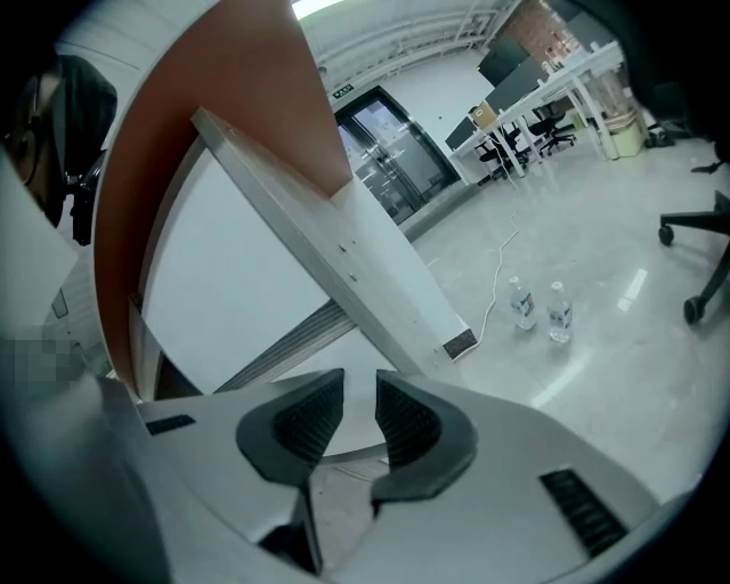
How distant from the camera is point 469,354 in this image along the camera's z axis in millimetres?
570

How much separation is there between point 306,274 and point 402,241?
43.5 cm

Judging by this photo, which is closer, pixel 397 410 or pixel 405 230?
pixel 397 410

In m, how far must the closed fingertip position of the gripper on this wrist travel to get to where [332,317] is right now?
0.04

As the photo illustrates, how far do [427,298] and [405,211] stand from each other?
9.600ft

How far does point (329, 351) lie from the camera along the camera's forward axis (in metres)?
0.12

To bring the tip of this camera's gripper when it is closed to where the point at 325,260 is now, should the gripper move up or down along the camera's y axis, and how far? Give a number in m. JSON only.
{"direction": "up", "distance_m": 0.067}

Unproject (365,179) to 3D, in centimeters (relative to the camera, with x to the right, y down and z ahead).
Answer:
(1.6, -197.0, 285.3)

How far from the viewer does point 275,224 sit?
8.1 centimetres

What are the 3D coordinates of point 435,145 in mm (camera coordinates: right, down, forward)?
(1284, -2583, 2477)

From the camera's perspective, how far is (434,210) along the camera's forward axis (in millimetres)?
2877

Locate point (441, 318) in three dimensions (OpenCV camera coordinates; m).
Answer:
(0.265, 0.109, 0.555)

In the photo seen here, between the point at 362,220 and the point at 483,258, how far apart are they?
95.3 centimetres

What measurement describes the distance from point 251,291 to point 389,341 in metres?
0.09

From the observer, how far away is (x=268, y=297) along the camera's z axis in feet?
0.29

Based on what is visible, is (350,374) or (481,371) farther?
(481,371)

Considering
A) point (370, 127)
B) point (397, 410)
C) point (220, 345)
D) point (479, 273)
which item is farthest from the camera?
point (370, 127)

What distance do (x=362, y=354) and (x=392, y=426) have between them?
0.05 metres

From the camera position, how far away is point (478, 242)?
120.4 centimetres

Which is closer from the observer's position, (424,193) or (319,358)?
(319,358)

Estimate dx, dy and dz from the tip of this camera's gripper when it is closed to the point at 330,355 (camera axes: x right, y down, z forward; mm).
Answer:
(-18, -4, 10)

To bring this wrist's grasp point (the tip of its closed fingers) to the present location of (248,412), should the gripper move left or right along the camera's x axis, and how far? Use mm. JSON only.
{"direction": "left", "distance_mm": 37}

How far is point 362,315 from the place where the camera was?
0.316 ft

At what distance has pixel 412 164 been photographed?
270.5cm

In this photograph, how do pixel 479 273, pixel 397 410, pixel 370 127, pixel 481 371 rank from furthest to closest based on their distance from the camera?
pixel 370 127
pixel 479 273
pixel 481 371
pixel 397 410

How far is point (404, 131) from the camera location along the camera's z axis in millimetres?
2477

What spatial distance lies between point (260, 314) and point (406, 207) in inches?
132.38
